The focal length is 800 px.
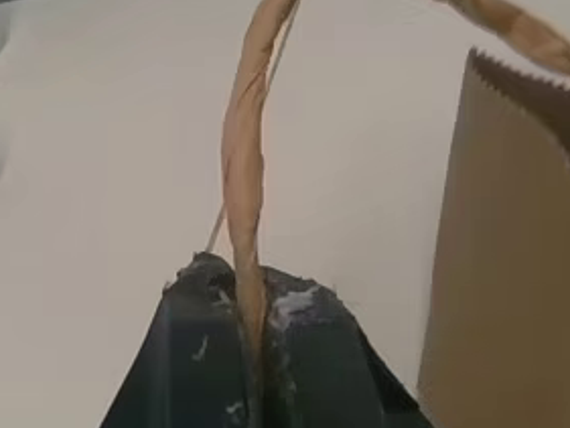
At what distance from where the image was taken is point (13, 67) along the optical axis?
0.61 m

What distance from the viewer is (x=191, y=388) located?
68 mm

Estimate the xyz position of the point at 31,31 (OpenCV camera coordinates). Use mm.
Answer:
(-211, -153, 653)

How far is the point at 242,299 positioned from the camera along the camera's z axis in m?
0.08

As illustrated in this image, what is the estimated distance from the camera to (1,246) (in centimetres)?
44.8

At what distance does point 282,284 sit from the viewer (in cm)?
8.4

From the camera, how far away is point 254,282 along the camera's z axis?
0.279 feet

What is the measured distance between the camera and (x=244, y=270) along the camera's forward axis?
8.7 cm

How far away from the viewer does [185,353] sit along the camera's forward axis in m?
0.07

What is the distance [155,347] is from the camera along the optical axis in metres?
0.07

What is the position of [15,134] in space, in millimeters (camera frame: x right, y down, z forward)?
(-183, -54, 532)
